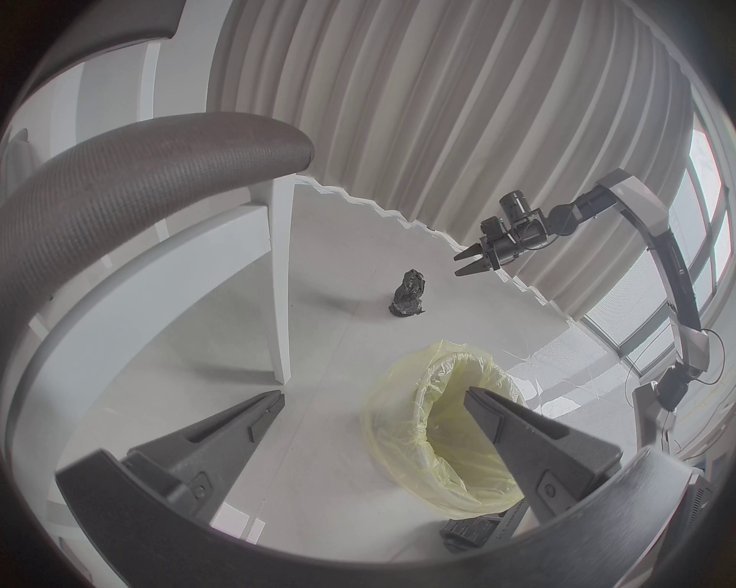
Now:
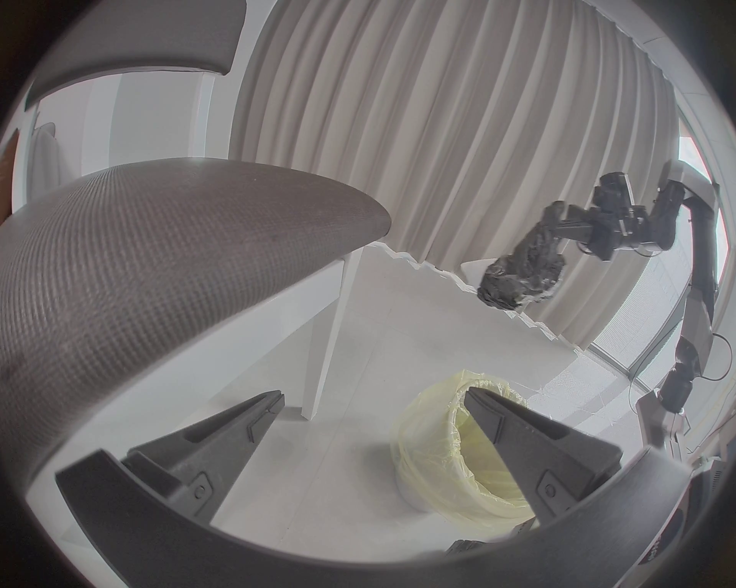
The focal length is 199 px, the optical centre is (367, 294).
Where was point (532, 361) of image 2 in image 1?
[521, 329]
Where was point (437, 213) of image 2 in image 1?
[429, 169]
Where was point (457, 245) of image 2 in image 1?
[450, 204]
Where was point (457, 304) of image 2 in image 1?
[449, 266]
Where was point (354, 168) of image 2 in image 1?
[339, 122]
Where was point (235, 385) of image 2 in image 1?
[214, 356]
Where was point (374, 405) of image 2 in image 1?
[352, 371]
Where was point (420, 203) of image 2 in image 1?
[411, 158]
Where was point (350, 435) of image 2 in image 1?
[326, 401]
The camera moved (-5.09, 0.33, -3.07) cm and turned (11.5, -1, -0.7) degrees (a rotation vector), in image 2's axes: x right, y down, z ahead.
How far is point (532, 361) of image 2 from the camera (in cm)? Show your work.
Match in image 1: (521, 329)
Lens distortion: too large to triangulate
Estimated depth ≈ 73.4 cm
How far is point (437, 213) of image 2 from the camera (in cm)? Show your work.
Match in image 1: (429, 169)
Lens distortion: too large to triangulate
Estimated depth ≈ 108.1 cm
